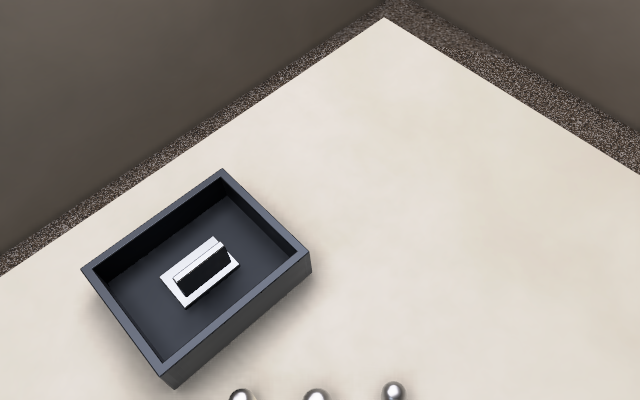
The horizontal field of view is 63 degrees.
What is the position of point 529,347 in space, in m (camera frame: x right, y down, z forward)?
(0.249, 0.175, 0.622)

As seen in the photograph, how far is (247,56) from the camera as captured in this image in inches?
70.83

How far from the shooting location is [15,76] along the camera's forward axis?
1.281 metres

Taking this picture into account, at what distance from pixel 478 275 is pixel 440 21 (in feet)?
5.379

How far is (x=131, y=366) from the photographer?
63.3 cm

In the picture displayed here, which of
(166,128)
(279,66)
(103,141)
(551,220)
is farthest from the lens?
(279,66)

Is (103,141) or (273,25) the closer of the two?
(103,141)

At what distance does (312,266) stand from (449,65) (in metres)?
0.435

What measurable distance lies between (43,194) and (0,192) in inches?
4.87

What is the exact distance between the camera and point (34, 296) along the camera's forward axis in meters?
0.689

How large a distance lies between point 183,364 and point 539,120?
24.53 inches

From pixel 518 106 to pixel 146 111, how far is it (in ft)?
3.892

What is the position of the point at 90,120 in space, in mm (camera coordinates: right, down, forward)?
(-664, -230, 1513)

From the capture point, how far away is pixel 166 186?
77.6 centimetres

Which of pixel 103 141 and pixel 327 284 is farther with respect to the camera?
pixel 103 141

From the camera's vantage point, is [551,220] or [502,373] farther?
[551,220]

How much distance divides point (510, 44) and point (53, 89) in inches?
59.82

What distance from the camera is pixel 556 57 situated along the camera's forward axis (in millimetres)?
1794

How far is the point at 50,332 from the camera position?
2.169 feet

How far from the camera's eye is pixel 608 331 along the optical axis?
0.628m

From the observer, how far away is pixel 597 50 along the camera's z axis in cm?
166.3

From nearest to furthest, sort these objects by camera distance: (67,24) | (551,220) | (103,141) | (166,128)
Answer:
(551,220)
(67,24)
(103,141)
(166,128)

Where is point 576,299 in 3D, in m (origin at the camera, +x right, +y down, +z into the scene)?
(0.320, 0.124, 0.652)
